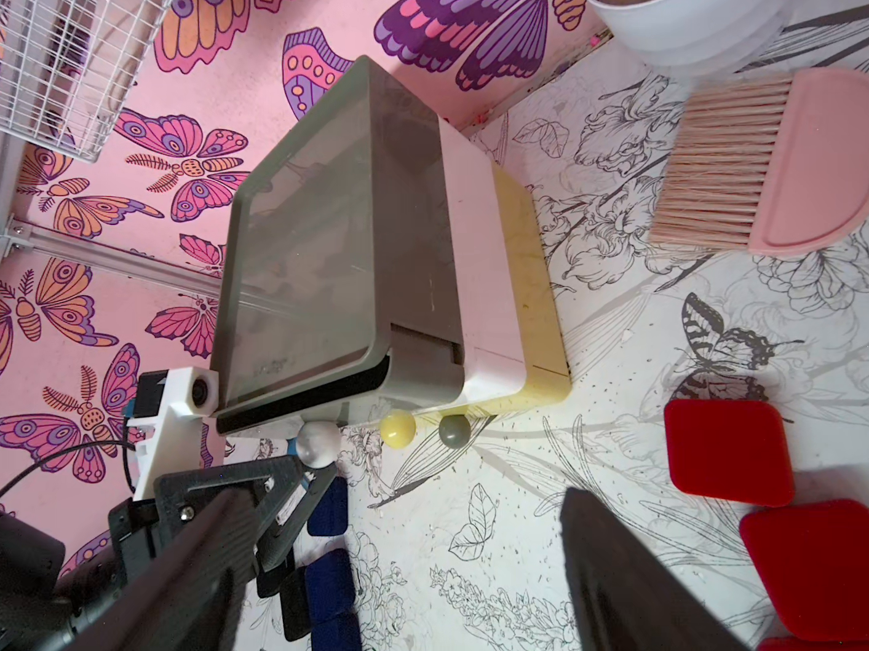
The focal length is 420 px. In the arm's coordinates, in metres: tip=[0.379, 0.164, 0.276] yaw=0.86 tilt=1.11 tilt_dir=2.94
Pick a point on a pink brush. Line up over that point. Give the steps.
Pink brush: at (786, 155)
Where the gripper would land: (700, 500)
Error right in the picture ≈ 0.100 m
Error up in the picture ≈ 0.192 m
Picture right, in the arm's axes = (cos(yaw), sin(yaw)) = (cos(0.86), sin(0.86)) = (0.652, 0.758)
Picture up, in the arm's axes = (-sin(yaw), cos(yaw)) = (-0.758, 0.652)
Move = error right × picture right + error up × picture up = 0.100 × (0.652, 0.758) + 0.192 × (-0.758, 0.652) = (-0.080, 0.201) m
New position = tip + move = (0.379, 0.164) + (-0.080, 0.201) = (0.299, 0.365) m
Distance to move = √((-0.080)² + 0.201²) = 0.216 m
Lined up before moving (within 0.02 m)? 0.216 ≥ 0.02, so no
